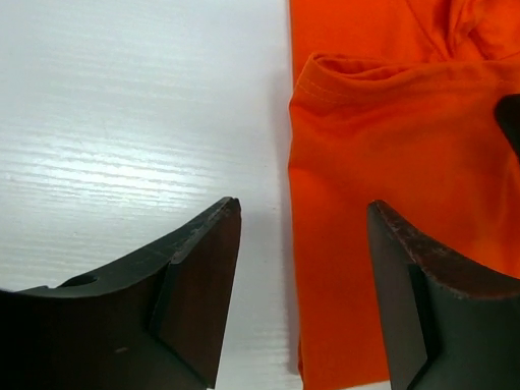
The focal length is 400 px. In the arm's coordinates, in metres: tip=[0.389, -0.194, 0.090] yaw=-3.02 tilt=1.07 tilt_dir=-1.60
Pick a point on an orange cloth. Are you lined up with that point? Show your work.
Orange cloth: pixel (458, 8)
Where the gripper would land if lowered straight down: (270, 215)
Offset right in the image ≈ 0.115 m
Offset up in the image ≈ 0.132 m
Image right, in the arm's axes = (cos(yaw), sin(yaw)) = (cos(-3.02), sin(-3.02)) = (-0.993, -0.121)
Image up, in the arm's axes = (-sin(yaw), cos(yaw)) = (0.121, -0.993)
Move = offset right × image right + offset up × image up = 0.115 × (-0.993, -0.121) + 0.132 × (0.121, -0.993) = (-0.098, -0.145) m
Target = tip + move = (0.389, -0.194) + (-0.098, -0.145) = (0.291, -0.339) m
Length of the move = √((-0.098)² + (-0.145)²) = 0.175 m
Lined up (within 0.02 m)? 0.175 ≥ 0.02, so no
